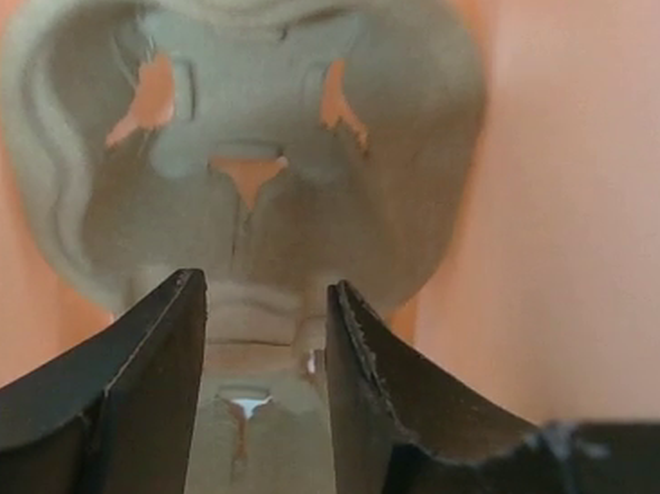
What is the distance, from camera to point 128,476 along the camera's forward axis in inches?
3.32

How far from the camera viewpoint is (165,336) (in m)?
0.11

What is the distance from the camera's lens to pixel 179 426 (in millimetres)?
119

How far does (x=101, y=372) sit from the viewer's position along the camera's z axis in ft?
0.30

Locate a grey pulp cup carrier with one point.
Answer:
(246,114)

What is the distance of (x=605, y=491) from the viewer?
0.03 meters

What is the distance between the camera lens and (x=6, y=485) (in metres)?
0.05
